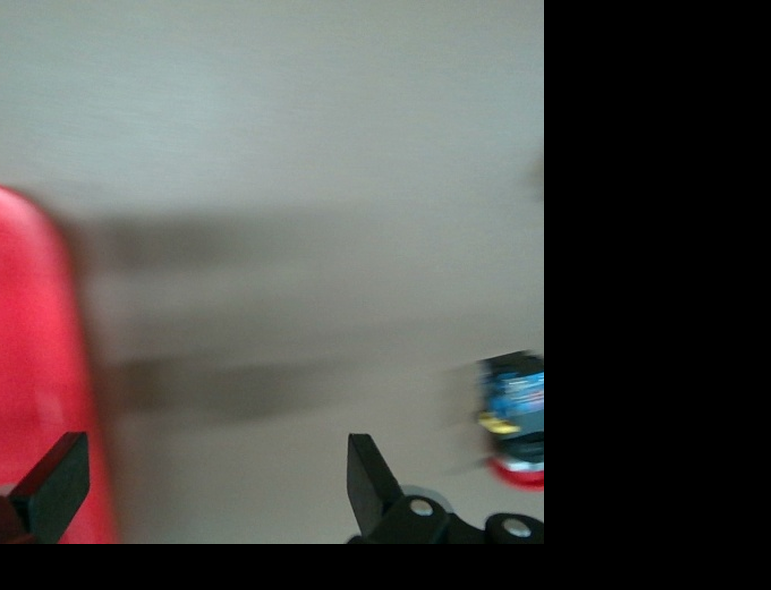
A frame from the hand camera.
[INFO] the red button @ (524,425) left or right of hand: right
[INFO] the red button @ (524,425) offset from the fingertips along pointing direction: 0.091 metres
